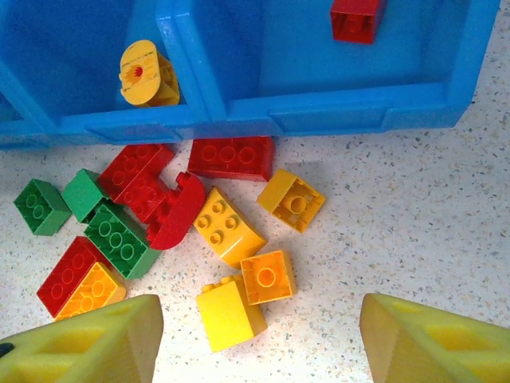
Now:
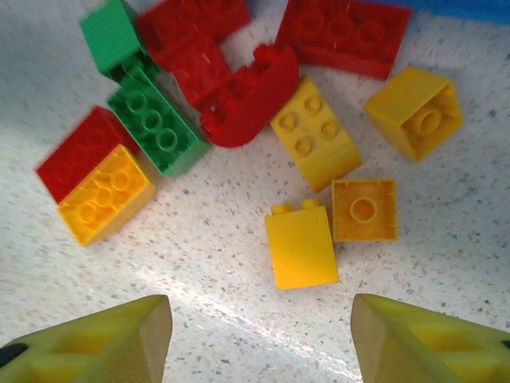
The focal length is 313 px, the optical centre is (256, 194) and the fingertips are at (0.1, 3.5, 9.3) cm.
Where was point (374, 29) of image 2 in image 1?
[248, 152]
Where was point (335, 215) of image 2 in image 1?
[247, 285]
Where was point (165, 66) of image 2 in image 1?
[122, 202]
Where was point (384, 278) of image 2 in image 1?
[303, 328]
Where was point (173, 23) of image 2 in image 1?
[122, 174]
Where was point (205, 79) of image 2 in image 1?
[149, 202]
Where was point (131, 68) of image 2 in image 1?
[99, 207]
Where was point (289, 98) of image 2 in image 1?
[203, 205]
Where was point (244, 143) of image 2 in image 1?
[177, 243]
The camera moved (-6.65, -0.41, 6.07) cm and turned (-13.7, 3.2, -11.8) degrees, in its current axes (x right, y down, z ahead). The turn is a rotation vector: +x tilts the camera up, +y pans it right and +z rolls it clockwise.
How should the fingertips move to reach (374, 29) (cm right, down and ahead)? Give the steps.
Match in image 1: (248, 152)
Lens distortion: small
With the camera's turn undone = (248, 152) rotated by (13.7, -3.2, 11.8) degrees = (247, 69)
Parallax in x = 247 - 374 = -127 px
Pixels from centre = 247 - 256 = -9 px
Depth = (focal length × move right - pixels from centre × move ahead) / parallax = (313 × (-6.65) - (-9) × 6.07) / (-127) = (-2081.45 - (-54.63)) / (-127) = -2026.82 / (-127) = 16.0 cm
Right of the camera = (x - centre x) × depth / focal length = (374 - 256) × 16.0 / 313 = 6.0 cm
Down from the camera = (y - centre y) × depth / focal length = (29 - 194) × 16.0 / 313 = -8.4 cm
From the fingertips = (right, down, depth) - fingertips = (6.0, -8.4, 16.0) - (0.1, 3.5, 9.3) = (5.9, -11.9, 6.7) cm
Would closing now pinch that exact spot? no
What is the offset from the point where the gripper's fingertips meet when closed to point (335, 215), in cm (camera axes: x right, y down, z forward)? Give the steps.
Match in image 1: (247, 285)
Lens distortion: small
With the camera's turn undone = (247, 285) rotated by (13.7, -3.2, 11.8) degrees = (220, 203)
Parallax in x = 220 - 335 = -115 px
Pixels from centre = 220 - 256 = -36 px
Depth = (focal length × move right - pixels from centre × move ahead) / parallax = (313 × (-6.65) - (-36) × 6.07) / (-115) = (-2081.45 - (-218.52)) / (-115) = -1862.93 / (-115) = 16.2 cm
Right of the camera = (x - centre x) × depth / focal length = (335 - 256) × 16.2 / 313 = 4.1 cm
Down from the camera = (y - centre y) × depth / focal length = (215 - 194) × 16.2 / 313 = 1.1 cm
From the fingertips = (right, down, depth) - fingertips = (4.1, 1.1, 16.2) - (0.1, 3.5, 9.3) = (4.0, -2.4, 6.9) cm
Would closing now pinch that exact spot? no
